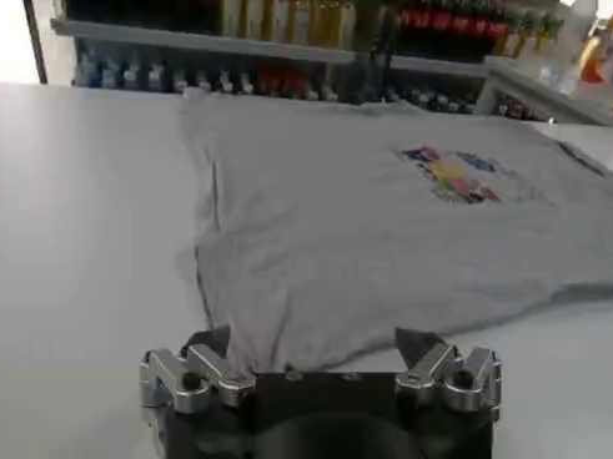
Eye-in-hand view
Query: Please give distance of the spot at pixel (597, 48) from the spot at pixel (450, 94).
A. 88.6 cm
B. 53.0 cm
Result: B
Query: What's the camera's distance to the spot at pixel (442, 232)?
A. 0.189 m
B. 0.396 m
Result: B
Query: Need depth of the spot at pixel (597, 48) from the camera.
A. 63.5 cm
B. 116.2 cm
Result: B
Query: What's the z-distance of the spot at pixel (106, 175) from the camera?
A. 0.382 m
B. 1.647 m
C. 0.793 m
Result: A
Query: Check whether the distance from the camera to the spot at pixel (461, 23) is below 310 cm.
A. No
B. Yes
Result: B
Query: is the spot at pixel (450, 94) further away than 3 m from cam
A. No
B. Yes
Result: A
